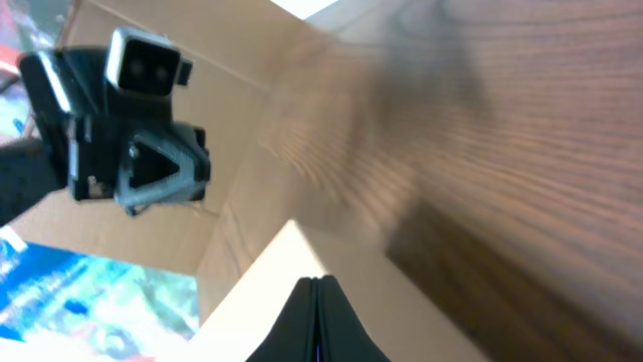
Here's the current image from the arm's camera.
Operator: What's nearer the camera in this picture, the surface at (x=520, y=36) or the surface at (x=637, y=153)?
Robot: The nearer to the camera, of the surface at (x=520, y=36) and the surface at (x=637, y=153), is the surface at (x=637, y=153).
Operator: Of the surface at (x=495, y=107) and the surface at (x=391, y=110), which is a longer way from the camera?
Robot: Measured from the camera, the farther of the surface at (x=495, y=107) and the surface at (x=391, y=110) is the surface at (x=391, y=110).
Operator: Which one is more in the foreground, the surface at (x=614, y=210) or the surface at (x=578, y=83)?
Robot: From the camera's viewpoint, the closer of the surface at (x=614, y=210) and the surface at (x=578, y=83) is the surface at (x=614, y=210).
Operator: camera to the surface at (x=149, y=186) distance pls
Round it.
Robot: The surface at (x=149, y=186) has a depth from the camera of 24 cm.
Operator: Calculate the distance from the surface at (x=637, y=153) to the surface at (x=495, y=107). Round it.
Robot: Going straight from the surface at (x=637, y=153) to the surface at (x=495, y=107) covers 10 cm.
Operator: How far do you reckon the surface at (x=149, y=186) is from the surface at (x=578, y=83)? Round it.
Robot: Going straight from the surface at (x=149, y=186) to the surface at (x=578, y=83) covers 30 cm.
